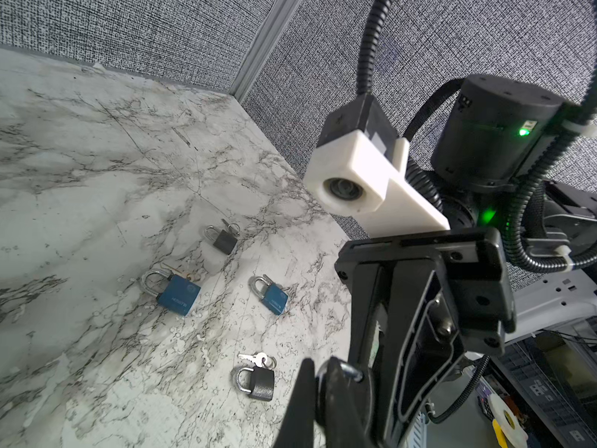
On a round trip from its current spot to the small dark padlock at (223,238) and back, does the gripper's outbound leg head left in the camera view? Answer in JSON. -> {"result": "yes"}
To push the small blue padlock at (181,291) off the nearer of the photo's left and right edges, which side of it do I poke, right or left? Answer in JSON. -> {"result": "right"}
